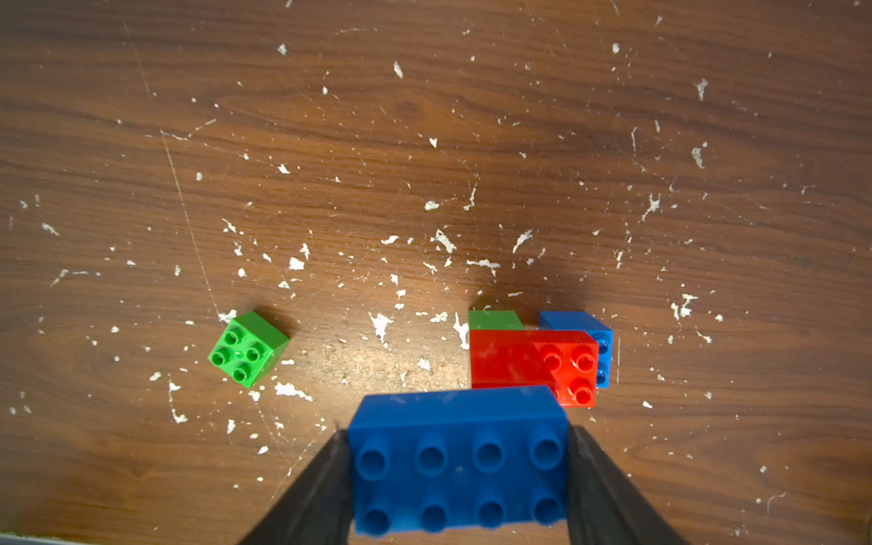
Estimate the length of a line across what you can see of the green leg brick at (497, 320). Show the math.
Actual span ≈ 3.1 cm
Opposite edges: (468, 320), (520, 320)
Span in the image = 520 - 468 = 52 px
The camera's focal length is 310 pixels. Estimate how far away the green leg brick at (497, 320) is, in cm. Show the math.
Depth = focal length × actual span / span in the image = 310 × 3.1 / 52 = 18.5 cm
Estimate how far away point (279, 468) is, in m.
0.23
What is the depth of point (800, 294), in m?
0.20
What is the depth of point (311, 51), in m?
0.19
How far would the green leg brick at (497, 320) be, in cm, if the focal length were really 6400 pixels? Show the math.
Depth = focal length × actual span / span in the image = 6400 × 3.1 / 52 = 381.5 cm
